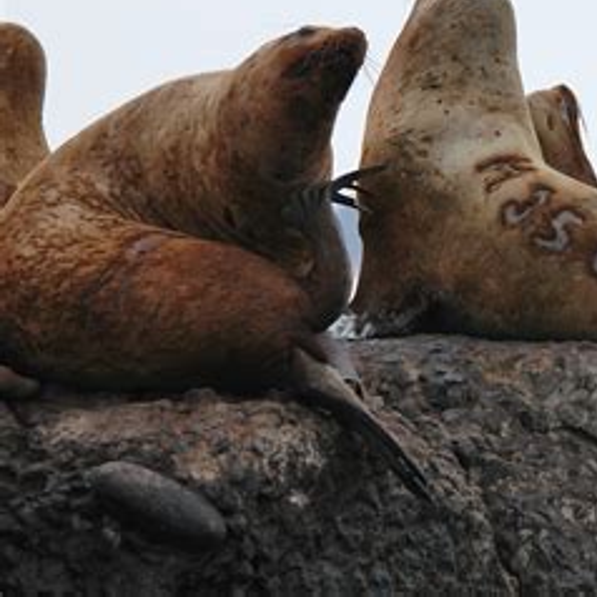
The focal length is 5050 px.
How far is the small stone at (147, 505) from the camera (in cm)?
1154.7
